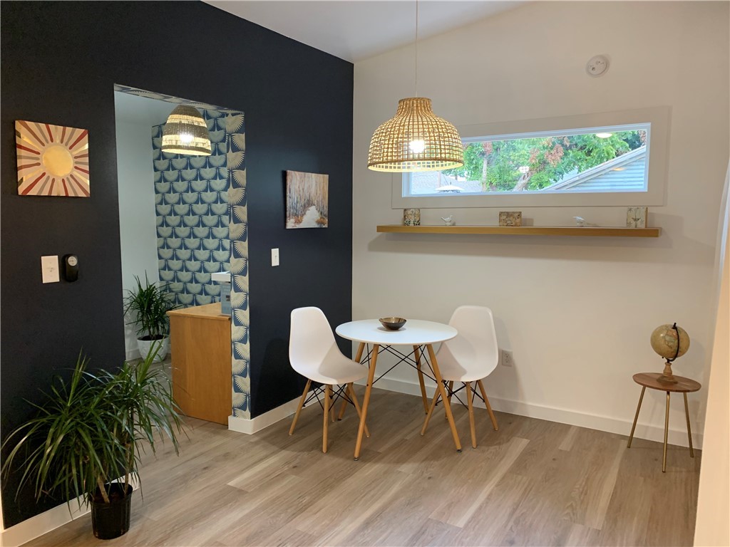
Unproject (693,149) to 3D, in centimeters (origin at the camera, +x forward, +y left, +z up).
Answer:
(318, -195, 74)

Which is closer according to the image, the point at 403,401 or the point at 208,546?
the point at 208,546

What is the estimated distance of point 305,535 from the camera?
2.41 m

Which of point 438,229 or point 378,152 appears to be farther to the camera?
point 438,229

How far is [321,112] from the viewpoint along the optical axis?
4.01 m

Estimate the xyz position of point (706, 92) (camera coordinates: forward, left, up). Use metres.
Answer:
(3.12, -1.98, 1.05)

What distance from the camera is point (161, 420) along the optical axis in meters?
2.42

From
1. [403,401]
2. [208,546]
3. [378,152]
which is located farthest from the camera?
[403,401]

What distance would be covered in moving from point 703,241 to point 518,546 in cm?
210

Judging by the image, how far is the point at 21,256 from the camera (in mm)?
2252

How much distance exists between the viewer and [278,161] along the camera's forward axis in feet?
11.9

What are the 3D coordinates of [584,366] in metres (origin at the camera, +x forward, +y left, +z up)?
(3.64, -1.48, -0.63)

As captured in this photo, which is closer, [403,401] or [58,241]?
[58,241]

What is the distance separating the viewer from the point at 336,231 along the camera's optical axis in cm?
430

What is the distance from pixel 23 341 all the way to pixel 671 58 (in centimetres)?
375

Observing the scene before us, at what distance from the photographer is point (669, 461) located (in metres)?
3.15

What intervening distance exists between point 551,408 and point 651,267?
1172mm

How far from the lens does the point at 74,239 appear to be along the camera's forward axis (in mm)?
2445

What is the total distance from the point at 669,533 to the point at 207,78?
3.30 meters

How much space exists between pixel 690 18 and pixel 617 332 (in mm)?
1929

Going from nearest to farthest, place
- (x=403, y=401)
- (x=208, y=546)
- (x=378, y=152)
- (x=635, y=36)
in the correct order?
1. (x=208, y=546)
2. (x=378, y=152)
3. (x=635, y=36)
4. (x=403, y=401)

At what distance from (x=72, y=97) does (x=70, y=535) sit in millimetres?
1959

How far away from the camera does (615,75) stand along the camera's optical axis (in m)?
3.37
